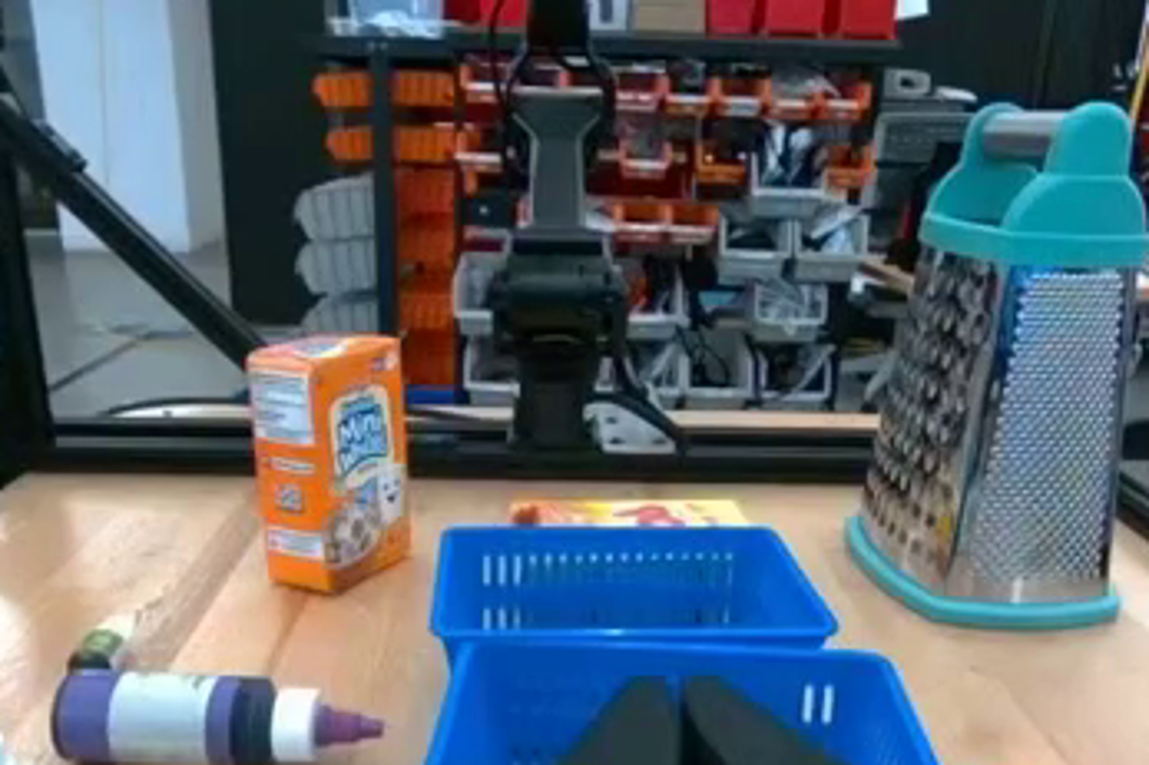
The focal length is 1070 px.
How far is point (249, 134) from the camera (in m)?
4.169
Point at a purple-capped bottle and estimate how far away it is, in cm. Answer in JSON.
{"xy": [210, 723], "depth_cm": 38.9}
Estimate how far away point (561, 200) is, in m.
0.740
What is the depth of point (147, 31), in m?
4.863
